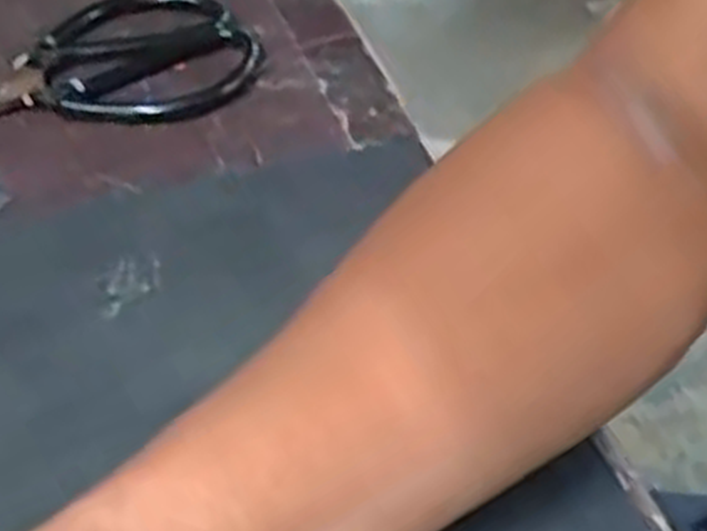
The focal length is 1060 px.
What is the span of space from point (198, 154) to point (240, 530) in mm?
260

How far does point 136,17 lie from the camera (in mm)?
564

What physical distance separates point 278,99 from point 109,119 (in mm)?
82

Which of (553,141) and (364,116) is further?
(364,116)

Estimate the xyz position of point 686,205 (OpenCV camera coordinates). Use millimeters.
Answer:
(96, -17, 321)

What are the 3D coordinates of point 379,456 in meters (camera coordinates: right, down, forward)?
(0.007, 0.050, 0.276)

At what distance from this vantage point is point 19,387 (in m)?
0.379

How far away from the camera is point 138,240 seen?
44.1cm

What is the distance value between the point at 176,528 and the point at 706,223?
7.28 inches

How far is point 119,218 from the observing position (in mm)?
449

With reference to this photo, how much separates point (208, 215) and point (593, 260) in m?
0.198

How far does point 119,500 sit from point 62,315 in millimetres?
173

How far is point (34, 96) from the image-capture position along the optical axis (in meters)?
0.512

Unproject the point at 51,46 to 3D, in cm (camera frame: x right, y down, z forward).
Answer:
(-15.4, -11.1, 53.6)

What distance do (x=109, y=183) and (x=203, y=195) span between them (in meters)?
0.043

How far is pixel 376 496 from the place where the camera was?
277mm

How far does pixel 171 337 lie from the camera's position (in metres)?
0.406

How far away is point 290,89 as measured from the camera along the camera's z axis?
1.715 feet

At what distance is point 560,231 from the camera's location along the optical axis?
0.312m
